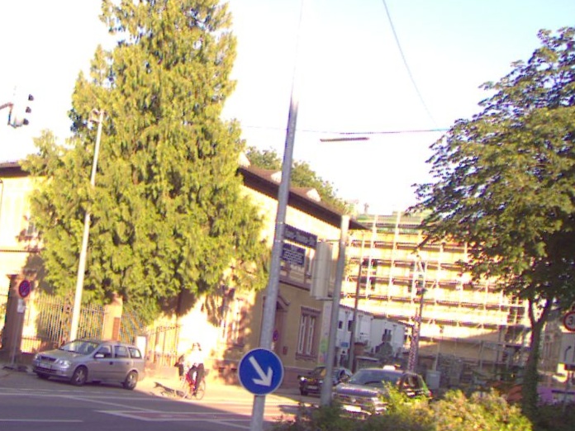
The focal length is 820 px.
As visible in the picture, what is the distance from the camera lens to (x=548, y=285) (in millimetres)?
21466

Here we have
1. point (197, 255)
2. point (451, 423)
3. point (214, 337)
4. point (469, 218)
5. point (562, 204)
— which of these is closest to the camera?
point (451, 423)

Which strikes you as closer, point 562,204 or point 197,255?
point 562,204

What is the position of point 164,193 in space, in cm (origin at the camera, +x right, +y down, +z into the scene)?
(-496, -89, 3314)

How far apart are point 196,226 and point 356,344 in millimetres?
25796

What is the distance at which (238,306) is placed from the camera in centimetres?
4255

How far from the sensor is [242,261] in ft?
114

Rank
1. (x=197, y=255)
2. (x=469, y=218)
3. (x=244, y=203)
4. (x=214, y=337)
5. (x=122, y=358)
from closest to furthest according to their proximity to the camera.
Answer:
(x=469, y=218) < (x=122, y=358) < (x=197, y=255) < (x=244, y=203) < (x=214, y=337)

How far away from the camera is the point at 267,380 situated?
10545mm

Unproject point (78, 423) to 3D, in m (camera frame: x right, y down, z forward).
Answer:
(-3.49, 3.36, 13.20)

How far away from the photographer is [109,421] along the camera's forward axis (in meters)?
14.4

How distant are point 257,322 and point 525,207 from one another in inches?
973

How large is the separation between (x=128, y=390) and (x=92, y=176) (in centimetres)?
1062

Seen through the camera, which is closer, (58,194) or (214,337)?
(58,194)

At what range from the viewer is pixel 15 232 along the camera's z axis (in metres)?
44.8

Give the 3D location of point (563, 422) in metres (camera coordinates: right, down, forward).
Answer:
(7.45, 5.57, 24.10)

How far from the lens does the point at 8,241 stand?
4486 centimetres

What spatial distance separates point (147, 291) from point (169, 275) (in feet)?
3.76

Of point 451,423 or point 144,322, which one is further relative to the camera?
point 144,322

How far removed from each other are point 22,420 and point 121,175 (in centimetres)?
2040

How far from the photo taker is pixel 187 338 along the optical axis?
125ft

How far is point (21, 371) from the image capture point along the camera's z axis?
82.4 feet

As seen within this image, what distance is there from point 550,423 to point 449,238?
5.37 m
